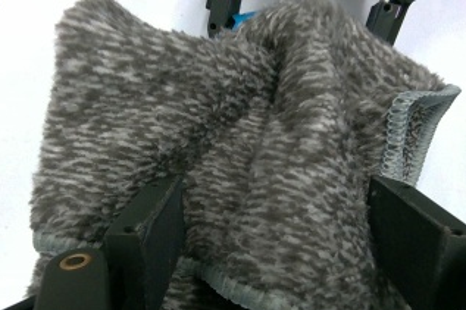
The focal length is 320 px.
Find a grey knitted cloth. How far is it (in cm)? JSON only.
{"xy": [284, 109], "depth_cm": 9.2}
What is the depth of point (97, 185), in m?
0.091
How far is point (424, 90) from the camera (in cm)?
10.3
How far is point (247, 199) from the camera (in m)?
0.091
